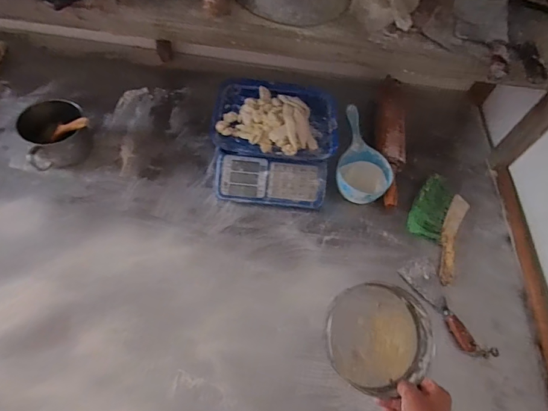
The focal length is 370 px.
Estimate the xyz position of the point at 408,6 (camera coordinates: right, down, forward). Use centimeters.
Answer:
(27.7, -41.1, 77.1)

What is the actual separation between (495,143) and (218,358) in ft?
2.86

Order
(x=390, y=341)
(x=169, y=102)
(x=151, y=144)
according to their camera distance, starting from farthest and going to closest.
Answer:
(x=169, y=102) → (x=151, y=144) → (x=390, y=341)

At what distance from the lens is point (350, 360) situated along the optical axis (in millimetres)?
591

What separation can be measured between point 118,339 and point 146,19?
65.1 centimetres

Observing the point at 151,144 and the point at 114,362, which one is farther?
the point at 151,144

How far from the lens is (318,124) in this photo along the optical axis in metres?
0.93

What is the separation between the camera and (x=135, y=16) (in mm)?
761

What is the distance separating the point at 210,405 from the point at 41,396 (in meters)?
0.29

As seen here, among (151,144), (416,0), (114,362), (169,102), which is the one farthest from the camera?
(169,102)

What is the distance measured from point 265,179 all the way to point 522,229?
612mm

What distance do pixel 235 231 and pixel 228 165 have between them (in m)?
0.15

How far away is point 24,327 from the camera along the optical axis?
68.2cm

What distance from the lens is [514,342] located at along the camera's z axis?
0.75 metres

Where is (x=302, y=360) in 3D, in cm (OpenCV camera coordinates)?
(5.5, 29.3, 70.5)

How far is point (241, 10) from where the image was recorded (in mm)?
743

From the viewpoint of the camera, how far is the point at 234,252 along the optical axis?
812 mm

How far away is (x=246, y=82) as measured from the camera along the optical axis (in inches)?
37.17

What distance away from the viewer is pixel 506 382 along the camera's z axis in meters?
0.71

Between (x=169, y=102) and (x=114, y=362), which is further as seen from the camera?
(x=169, y=102)

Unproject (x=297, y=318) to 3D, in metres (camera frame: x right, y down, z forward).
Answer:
(0.047, 0.228, 0.751)

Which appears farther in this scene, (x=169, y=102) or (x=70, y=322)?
(x=169, y=102)

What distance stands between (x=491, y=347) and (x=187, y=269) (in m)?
0.63
